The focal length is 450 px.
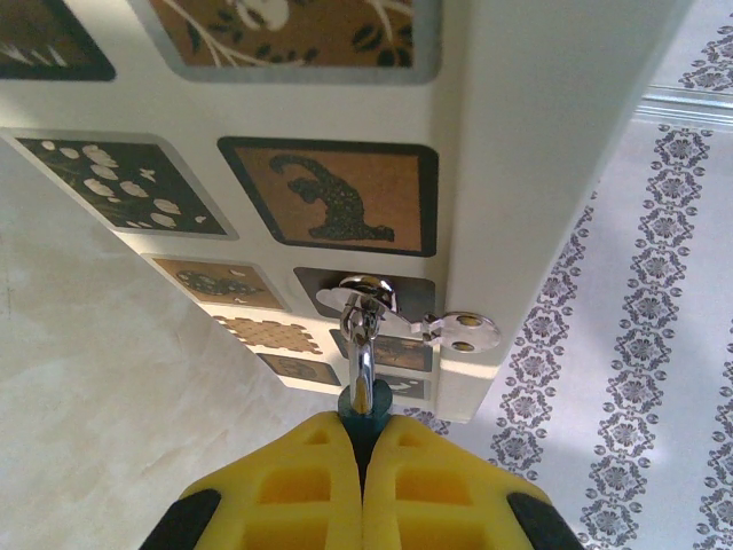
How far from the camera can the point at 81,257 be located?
11.2 cm

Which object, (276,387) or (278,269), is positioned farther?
(276,387)

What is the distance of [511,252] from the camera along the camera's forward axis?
0.229ft

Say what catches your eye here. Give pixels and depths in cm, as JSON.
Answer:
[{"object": "teal padlock", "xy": [363, 425], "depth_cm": 8.5}, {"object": "metal hasp", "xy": [467, 332], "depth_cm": 9.9}, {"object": "white block", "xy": [550, 172], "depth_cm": 5.4}]

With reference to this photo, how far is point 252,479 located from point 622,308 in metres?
0.69

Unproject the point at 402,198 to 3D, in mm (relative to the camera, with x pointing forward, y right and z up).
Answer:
(65, 6, 12)

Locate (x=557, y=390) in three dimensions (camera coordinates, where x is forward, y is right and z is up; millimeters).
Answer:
(641, 284, -159)

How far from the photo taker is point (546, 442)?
0.63m

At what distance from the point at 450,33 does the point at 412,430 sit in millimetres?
67

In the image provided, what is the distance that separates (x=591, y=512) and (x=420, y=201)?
705mm

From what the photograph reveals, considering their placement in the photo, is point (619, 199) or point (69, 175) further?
point (619, 199)

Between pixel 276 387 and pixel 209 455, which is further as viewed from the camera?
pixel 276 387

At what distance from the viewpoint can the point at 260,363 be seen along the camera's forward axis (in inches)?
9.08

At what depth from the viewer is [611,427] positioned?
24.35 inches

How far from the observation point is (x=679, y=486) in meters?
0.59

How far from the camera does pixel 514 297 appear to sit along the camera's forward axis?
0.266 ft

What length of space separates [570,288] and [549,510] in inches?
26.18

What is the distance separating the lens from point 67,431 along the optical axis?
0.12 metres
